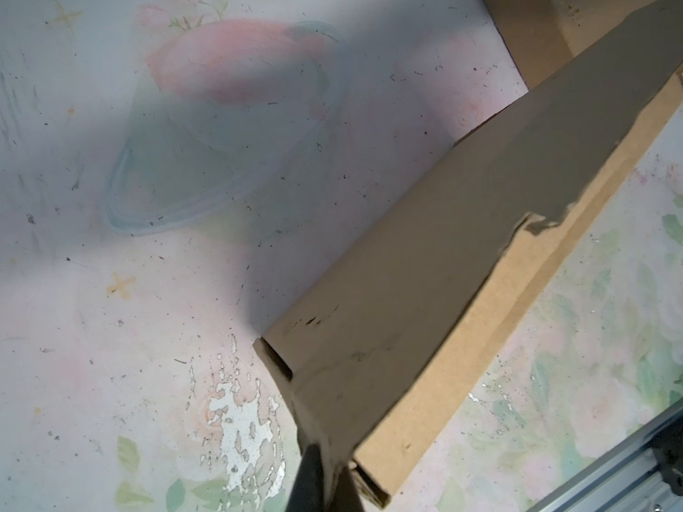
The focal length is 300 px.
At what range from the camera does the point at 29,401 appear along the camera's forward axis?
224 mm

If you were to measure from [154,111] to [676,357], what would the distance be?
66.0 cm

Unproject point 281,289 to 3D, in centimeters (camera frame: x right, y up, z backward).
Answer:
(-5.9, -3.2, -28.6)

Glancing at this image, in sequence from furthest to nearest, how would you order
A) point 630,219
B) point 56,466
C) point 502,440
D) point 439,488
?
point 630,219
point 502,440
point 439,488
point 56,466

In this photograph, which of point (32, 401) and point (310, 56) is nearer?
point (32, 401)

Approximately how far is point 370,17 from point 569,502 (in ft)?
1.806

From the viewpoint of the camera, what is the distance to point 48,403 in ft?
0.746

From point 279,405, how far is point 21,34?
0.373 metres

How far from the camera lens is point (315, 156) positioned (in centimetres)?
30.9

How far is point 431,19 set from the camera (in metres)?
0.360

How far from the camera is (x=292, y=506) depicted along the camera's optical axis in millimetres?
64

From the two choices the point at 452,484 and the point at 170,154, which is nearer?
the point at 170,154

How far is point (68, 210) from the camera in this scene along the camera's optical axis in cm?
24.7

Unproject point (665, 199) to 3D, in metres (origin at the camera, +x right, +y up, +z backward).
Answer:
(0.413, 0.066, -0.428)

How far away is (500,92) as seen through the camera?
37.5 centimetres

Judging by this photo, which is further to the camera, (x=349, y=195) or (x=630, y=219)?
(x=630, y=219)

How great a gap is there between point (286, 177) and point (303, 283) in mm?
98

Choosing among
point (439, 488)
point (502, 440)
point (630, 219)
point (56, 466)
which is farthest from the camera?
point (630, 219)

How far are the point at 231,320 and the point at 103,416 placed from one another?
12.9cm

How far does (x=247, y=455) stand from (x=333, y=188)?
0.251m

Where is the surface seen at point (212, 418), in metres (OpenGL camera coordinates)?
(-0.118, -0.138, -0.258)

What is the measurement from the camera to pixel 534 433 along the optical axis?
344 millimetres

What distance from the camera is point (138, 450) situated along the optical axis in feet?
0.789
